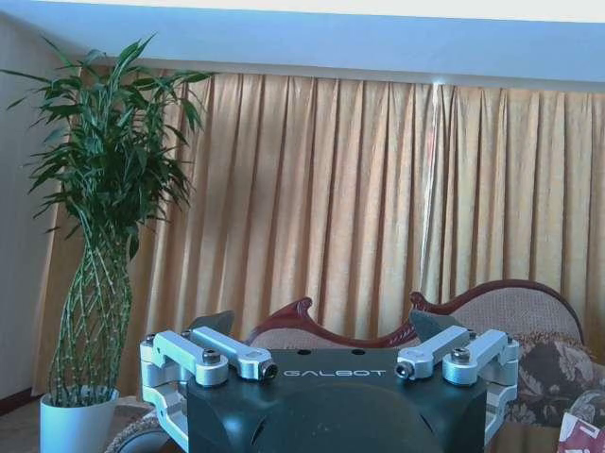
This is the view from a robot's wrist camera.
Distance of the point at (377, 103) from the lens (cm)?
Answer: About 252.0 centimetres.
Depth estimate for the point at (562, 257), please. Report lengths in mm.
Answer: It's about 2363 millimetres away.
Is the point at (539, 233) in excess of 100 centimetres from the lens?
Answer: Yes
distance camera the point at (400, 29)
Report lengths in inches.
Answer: About 71.9 inches from the camera.
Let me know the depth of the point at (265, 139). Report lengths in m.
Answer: Close to 2.538 metres.
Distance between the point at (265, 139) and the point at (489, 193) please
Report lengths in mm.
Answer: Best guess: 1540 millimetres.
